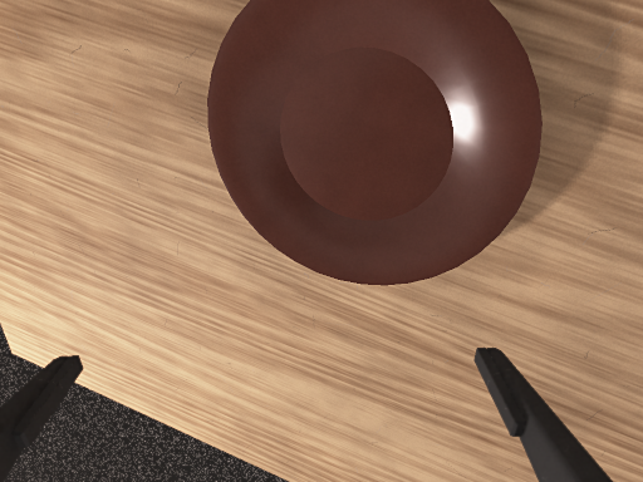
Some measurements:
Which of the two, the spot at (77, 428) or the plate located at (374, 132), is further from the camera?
It's the spot at (77, 428).
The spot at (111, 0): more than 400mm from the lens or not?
No.
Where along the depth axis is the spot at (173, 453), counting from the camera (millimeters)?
About 2066mm.
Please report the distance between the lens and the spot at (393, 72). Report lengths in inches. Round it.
Approximately 7in.
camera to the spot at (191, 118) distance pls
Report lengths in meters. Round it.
It's 0.22m away.
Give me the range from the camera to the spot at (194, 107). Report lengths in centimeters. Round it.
Approximately 22cm.
